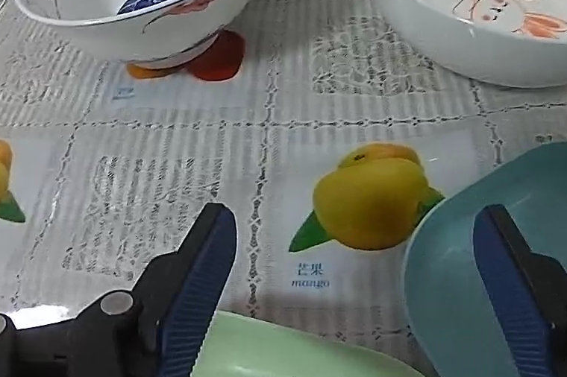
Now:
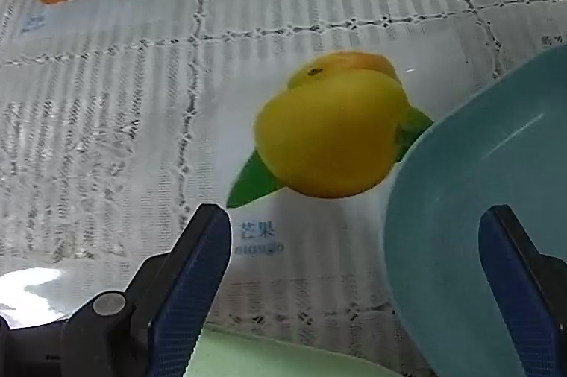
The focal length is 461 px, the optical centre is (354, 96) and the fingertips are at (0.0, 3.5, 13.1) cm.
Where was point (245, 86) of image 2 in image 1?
[305, 165]
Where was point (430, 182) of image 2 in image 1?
[442, 240]
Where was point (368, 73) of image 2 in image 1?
[399, 160]
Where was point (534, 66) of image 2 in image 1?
[528, 157]
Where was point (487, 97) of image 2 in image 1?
[488, 179]
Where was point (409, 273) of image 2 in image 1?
[424, 305]
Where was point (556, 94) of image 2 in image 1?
[545, 179]
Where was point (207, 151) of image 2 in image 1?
[275, 211]
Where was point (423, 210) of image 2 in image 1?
[436, 260]
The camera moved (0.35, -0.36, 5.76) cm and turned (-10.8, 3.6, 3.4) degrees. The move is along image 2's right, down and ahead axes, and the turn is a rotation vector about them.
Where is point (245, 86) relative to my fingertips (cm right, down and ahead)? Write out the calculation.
Same point in image 1: (305, 165)
Lens distortion: small
With the camera's turn undone = (305, 165) rotated by (10.8, -3.6, -3.4) degrees = (278, 81)
Disparity in x = 278 − 245 = 33 px
Pixels from centre = 278 − 354 = -76 px
Depth = (focal length × move right − pixels from centre × move ahead) ÷ disparity = (461 × 0.35 − (-76) × 5.76) ÷ 33 = (161.35 − (-437.76)) ÷ 33 = 599.11 ÷ 33 = 18.2 cm
Right of the camera = (x − centre x) × depth ÷ focal length = (245 − 354) × 18.2 ÷ 461 = -4.3 cm
Down from the camera = (y − centre y) × depth ÷ focal length = (86 − 96) × 18.2 ÷ 461 = -0.4 cm
Offset = (right, down, depth) − fingertips = (-4.3, -0.4, 18.2) − (0.0, 3.5, 13.1) = (-4.3, -3.9, 5.1) cm
Between the fingers? no
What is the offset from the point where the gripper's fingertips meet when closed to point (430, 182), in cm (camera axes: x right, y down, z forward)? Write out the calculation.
Same point in image 1: (442, 240)
Lens distortion: too large to triangulate
Estimated depth ≈ 14.2 cm
Right of the camera = (x − centre x) × depth ÷ focal length = (430 − 354) × 14.2 ÷ 461 = 2.3 cm
Down from the camera = (y − centre y) × depth ÷ focal length = (182 − 96) × 14.2 ÷ 461 = 2.6 cm
Offset = (right, down, depth) − fingertips = (2.3, 2.6, 14.2) − (0.0, 3.5, 13.1) = (2.3, -0.9, 1.1) cm
Between the fingers? maybe
